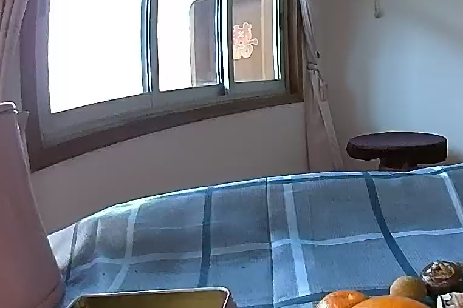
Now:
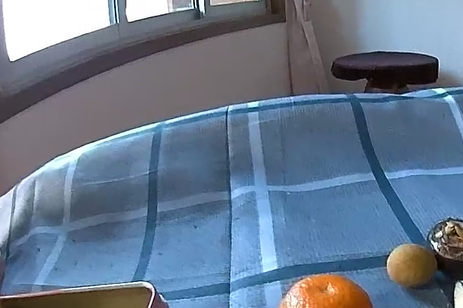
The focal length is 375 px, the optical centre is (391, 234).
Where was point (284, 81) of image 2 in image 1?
[301, 158]
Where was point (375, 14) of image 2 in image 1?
[387, 96]
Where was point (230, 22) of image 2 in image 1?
[252, 100]
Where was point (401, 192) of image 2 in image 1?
[403, 246]
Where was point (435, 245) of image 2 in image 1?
[426, 278]
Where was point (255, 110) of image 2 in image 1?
[289, 182]
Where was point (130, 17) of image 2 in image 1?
[162, 88]
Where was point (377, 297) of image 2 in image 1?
out of view
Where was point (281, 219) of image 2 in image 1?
[312, 263]
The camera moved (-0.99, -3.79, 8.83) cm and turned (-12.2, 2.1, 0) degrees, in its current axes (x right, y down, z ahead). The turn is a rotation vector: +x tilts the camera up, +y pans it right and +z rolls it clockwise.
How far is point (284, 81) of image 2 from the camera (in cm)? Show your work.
Match in image 1: (301, 158)
Lens distortion: too large to triangulate
Depth by eye ~ 217.3 cm
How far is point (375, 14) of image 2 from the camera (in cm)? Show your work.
Match in image 1: (387, 96)
Lens distortion: too large to triangulate
Depth by eye ~ 219.3 cm
